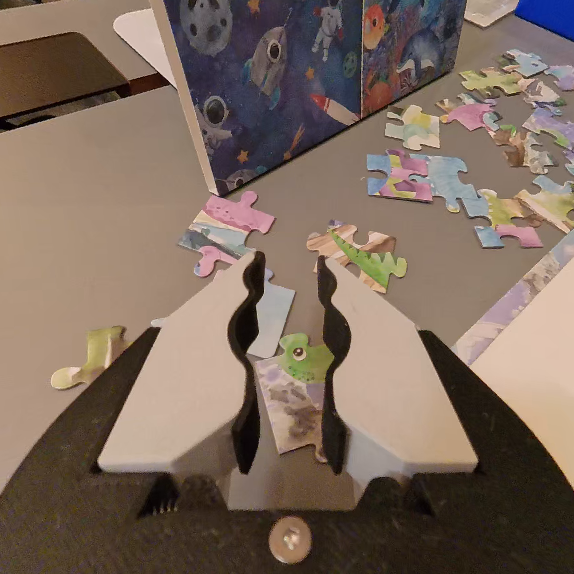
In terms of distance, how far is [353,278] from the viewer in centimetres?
11.8

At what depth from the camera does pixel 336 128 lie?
11.37 inches

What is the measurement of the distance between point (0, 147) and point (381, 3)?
0.930 feet

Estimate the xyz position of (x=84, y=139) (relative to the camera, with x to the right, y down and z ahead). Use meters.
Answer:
(-0.144, -0.104, 0.261)

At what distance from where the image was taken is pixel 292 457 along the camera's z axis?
0.521 feet

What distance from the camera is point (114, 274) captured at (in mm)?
203

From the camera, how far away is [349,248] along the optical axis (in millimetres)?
229

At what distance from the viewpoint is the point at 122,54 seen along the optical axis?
0.328 metres

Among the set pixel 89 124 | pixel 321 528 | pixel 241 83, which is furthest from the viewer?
pixel 89 124

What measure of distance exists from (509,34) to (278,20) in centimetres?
38.2

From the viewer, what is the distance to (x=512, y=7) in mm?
472

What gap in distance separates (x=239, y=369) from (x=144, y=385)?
0.068 feet

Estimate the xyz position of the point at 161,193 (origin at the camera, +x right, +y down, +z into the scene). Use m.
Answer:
(-0.083, -0.061, 0.240)

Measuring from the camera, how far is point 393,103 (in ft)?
1.075

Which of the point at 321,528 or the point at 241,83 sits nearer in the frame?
the point at 321,528

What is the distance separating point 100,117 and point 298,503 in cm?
29.2

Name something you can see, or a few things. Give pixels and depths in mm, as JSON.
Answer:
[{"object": "grey table", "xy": [9, 238], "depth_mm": 209}, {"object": "upright glossy picture board", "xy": [308, 31], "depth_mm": 230}]

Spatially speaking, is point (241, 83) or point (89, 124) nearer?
point (241, 83)
